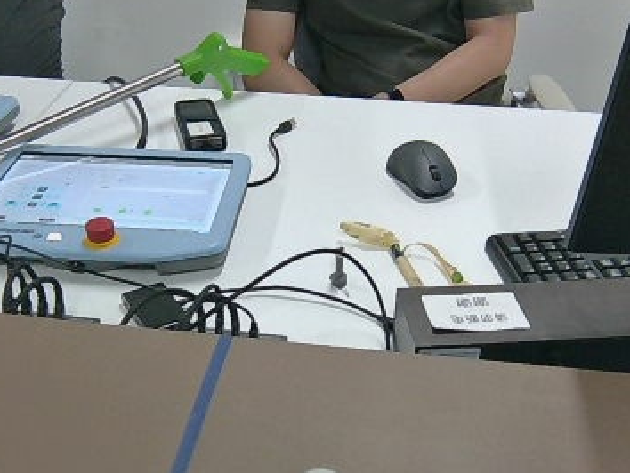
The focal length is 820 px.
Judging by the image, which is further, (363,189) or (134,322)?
(363,189)

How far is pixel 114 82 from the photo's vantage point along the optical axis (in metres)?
1.24

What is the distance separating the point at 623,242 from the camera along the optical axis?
637 millimetres

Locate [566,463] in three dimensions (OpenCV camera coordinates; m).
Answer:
(0.153, 0.138, 0.499)

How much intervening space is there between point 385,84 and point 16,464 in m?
1.13

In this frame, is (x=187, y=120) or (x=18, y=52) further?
(x=18, y=52)

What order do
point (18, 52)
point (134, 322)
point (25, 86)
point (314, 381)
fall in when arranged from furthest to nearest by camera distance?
point (18, 52) → point (25, 86) → point (134, 322) → point (314, 381)

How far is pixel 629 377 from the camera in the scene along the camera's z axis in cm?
56.4

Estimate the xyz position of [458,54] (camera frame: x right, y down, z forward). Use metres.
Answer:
(0.242, -0.308, 1.421)

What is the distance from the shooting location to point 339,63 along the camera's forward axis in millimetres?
1535

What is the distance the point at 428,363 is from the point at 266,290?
278 millimetres

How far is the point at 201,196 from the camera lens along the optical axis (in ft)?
2.99

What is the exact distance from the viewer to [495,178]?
1.02m

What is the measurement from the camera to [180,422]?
1.705ft

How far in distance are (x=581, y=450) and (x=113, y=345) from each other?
0.32 meters

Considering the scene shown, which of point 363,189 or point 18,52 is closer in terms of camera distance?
point 363,189

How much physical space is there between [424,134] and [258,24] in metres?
0.48

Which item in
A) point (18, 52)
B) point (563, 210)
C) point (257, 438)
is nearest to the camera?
point (257, 438)

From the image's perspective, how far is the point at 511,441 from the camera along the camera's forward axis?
513 millimetres

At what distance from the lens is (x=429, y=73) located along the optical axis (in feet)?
4.62

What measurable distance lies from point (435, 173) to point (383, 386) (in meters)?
0.47

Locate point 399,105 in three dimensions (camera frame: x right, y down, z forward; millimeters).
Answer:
(121, -187, 1198)

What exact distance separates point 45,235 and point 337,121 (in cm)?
46.9
